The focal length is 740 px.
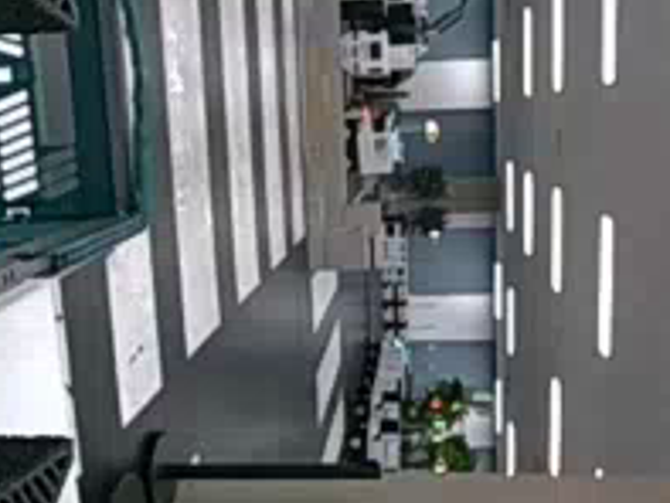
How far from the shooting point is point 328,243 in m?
6.90

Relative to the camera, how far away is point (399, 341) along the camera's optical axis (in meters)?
11.42

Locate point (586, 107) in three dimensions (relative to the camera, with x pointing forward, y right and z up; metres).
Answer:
(6.971, 2.409, 1.385)

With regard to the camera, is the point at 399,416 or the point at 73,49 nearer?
the point at 73,49

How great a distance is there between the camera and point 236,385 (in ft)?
13.78

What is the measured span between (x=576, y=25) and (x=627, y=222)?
8.475 ft

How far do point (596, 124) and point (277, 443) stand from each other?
398.2 cm

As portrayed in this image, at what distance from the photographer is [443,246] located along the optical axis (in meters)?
11.29

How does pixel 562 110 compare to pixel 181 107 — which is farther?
pixel 562 110

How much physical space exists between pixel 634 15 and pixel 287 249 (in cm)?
313.6

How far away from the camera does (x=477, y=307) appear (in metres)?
11.28

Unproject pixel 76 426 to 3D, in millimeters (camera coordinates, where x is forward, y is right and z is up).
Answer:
(2295, -794, -540)

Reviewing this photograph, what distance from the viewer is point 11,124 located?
0.46 meters

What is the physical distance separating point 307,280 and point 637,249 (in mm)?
2785

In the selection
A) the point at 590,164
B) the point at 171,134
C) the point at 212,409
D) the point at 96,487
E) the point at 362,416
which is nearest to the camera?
the point at 96,487

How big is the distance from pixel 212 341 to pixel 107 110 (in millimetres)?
3397

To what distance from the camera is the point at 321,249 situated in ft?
22.56

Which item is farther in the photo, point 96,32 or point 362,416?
point 362,416

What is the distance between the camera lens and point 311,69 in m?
6.96

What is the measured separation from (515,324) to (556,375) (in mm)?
1400

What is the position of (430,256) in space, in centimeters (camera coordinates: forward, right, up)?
(1134.2, 147.1, -7.4)

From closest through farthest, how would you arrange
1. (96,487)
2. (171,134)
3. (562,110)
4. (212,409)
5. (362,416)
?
(96,487) < (171,134) < (212,409) < (562,110) < (362,416)

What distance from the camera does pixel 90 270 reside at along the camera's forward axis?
239.3 cm
